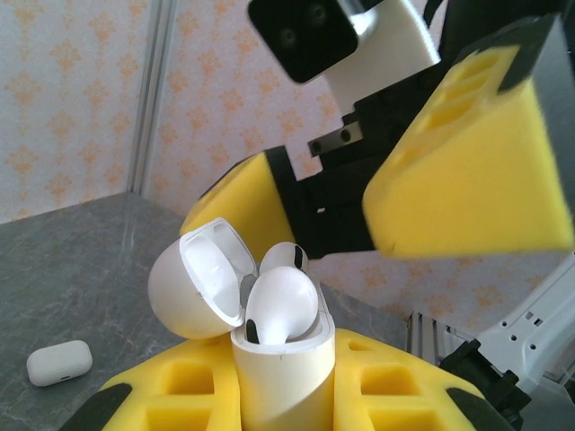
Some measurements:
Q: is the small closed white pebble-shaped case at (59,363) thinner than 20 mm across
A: nope
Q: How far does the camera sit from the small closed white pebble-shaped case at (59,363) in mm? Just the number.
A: 379
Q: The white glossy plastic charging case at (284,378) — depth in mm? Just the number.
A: 63
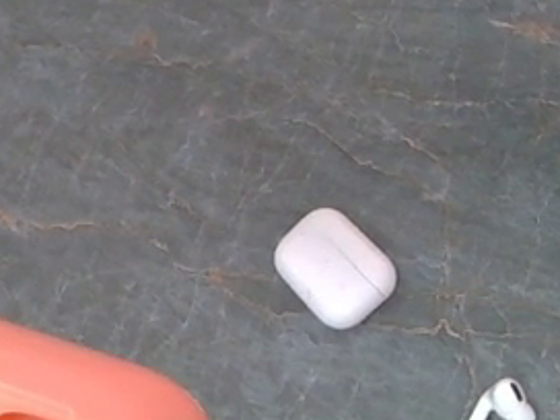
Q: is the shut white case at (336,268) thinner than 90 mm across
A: yep
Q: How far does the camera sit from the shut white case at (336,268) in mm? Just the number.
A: 391
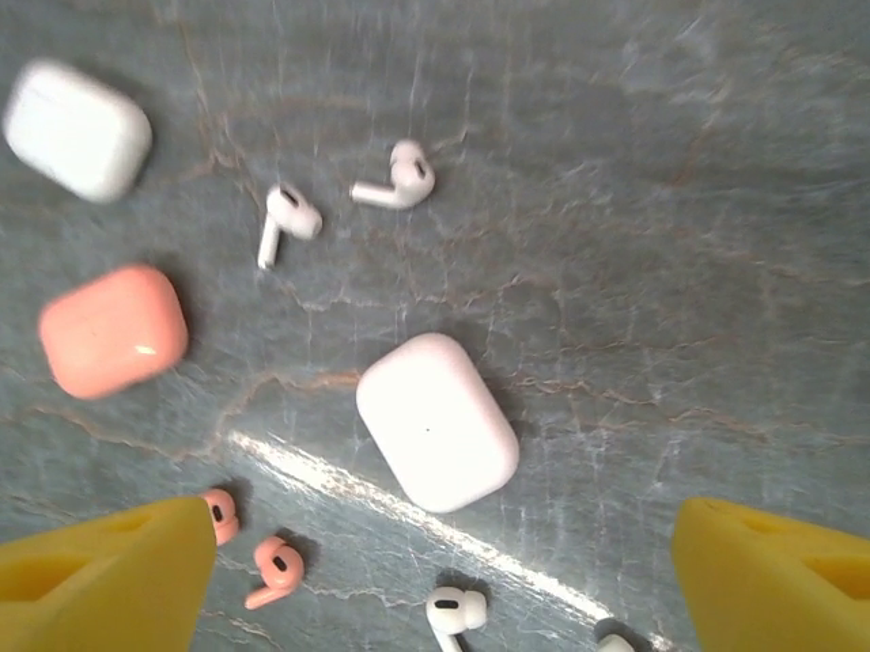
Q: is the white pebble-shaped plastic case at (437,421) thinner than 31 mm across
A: nope
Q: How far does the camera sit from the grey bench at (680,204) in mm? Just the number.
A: 184
